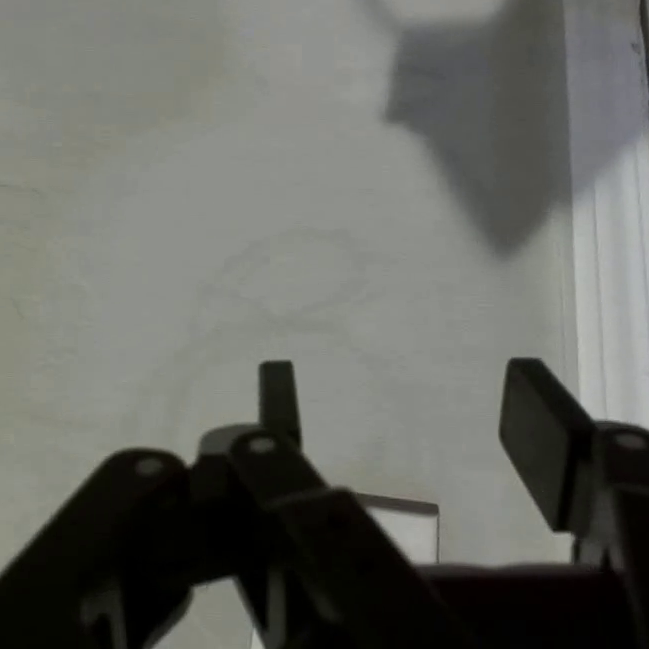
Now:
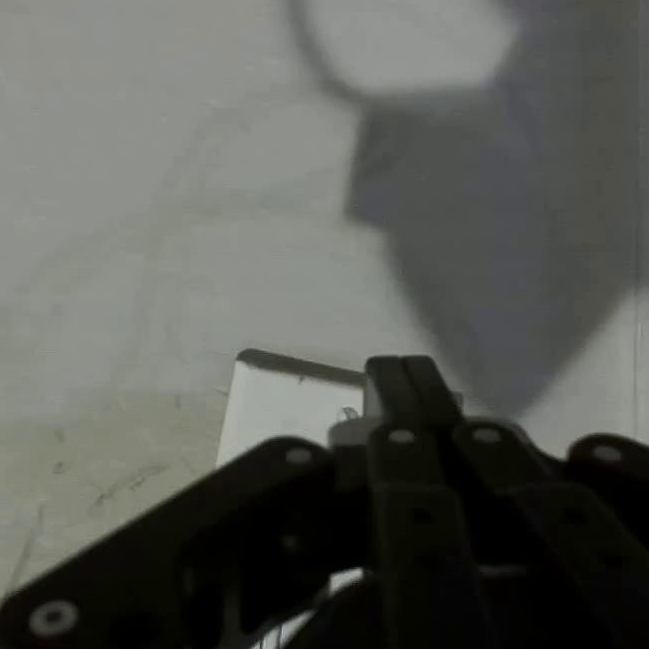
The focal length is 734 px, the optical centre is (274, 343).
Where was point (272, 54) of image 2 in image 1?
[281, 250]
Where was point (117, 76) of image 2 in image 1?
[169, 277]
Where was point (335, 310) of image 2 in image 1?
[339, 444]
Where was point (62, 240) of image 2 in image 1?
[137, 405]
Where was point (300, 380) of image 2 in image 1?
hidden
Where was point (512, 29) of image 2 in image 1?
[461, 214]
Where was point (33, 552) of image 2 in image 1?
out of view
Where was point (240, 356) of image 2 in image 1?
hidden
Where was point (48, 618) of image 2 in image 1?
on the gripper
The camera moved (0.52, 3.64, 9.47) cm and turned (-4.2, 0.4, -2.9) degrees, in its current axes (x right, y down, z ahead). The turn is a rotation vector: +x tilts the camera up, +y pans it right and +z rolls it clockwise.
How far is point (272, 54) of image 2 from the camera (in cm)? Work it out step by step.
In image 1: (281, 250)
Lens distortion: small
With the camera's turn undone = (281, 250) rotated by (4.2, -0.4, 2.9) degrees = (282, 195)
Parallax in y = 195 - 54 = 141 px
Pixels from centre = 195 - 343 = -148 px
Depth = (focal length * move down - pixels from centre * move ahead) / parallax = (734 * 3.64 - (-148) * 9.47) / 141 = (2671.76 - (-1401.56)) / 141 = 4073.32 / 141 = 28.9 cm
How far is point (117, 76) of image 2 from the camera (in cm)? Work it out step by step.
In image 1: (169, 277)
Lens distortion: small
With the camera's turn undone = (169, 277) rotated by (4.2, -0.4, 2.9) degrees = (168, 217)
Parallax in y = 217 - 76 = 141 px
Pixels from centre = 217 - 343 = -126 px
Depth = (focal length * move down - pixels from centre * move ahead) / parallax = (734 * 3.64 - (-126) * 9.47) / 141 = (2671.76 - (-1193.22)) / 141 = 3864.98 / 141 = 27.4 cm
